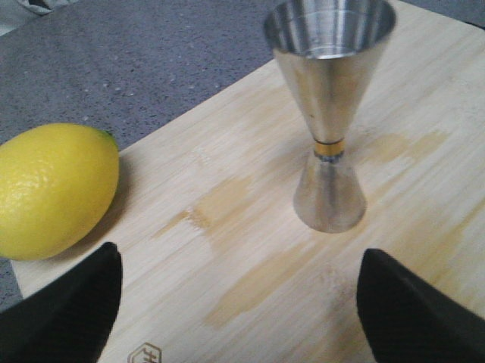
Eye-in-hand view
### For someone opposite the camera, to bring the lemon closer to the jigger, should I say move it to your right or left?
left

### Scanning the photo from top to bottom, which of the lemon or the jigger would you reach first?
the jigger

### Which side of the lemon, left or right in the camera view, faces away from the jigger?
left

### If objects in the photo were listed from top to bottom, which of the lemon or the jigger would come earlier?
the jigger

